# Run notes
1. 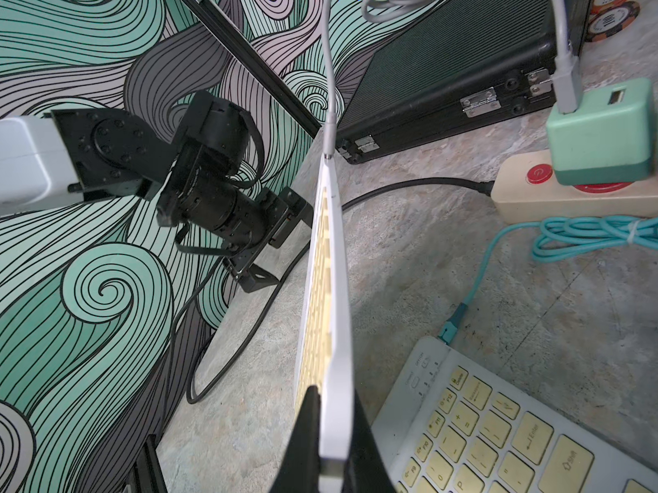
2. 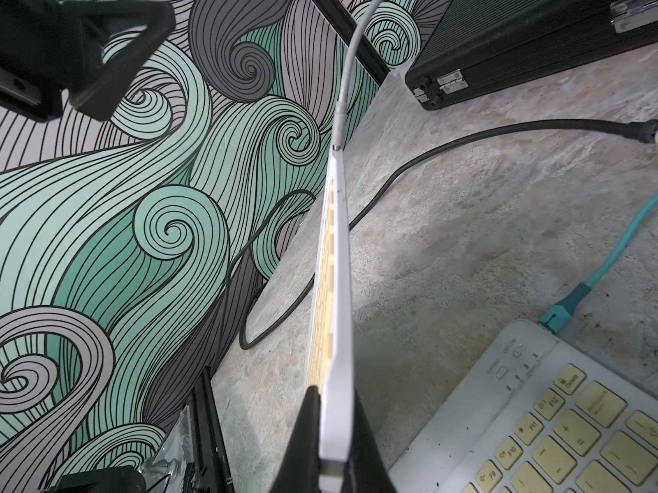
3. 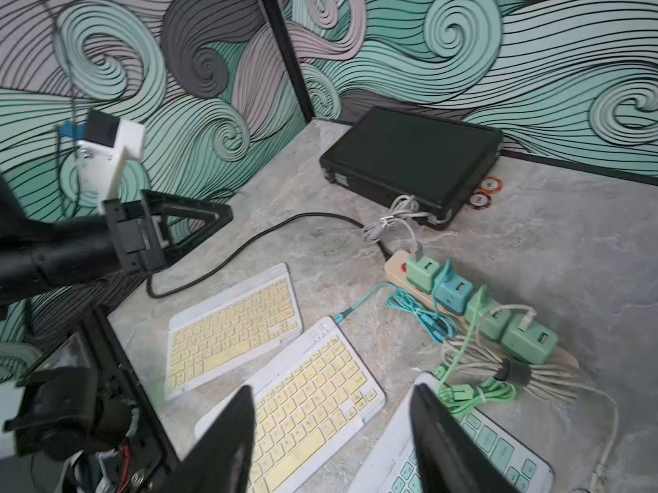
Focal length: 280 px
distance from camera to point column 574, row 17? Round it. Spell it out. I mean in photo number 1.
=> twenty-four centimetres
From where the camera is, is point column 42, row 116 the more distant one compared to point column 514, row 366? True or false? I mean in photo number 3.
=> true
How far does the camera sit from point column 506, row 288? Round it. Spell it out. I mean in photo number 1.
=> twenty-one centimetres
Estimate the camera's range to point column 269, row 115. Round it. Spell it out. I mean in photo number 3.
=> seventy-eight centimetres
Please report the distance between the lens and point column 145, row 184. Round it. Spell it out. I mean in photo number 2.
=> forty-seven centimetres
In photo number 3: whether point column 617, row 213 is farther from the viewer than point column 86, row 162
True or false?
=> true
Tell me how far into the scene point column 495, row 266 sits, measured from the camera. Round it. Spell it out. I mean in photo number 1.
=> twenty-three centimetres
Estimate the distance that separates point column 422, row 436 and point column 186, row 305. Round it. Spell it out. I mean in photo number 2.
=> forty-seven centimetres
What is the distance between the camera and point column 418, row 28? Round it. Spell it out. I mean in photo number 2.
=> fifty-five centimetres
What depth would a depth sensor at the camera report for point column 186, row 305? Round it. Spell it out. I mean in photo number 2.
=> fifty-two centimetres
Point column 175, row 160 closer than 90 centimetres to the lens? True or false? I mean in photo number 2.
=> true
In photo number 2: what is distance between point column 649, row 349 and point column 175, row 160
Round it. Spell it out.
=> fifty-nine centimetres
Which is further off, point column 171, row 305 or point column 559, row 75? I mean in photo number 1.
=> point column 171, row 305
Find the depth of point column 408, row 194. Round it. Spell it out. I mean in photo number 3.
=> forty-seven centimetres
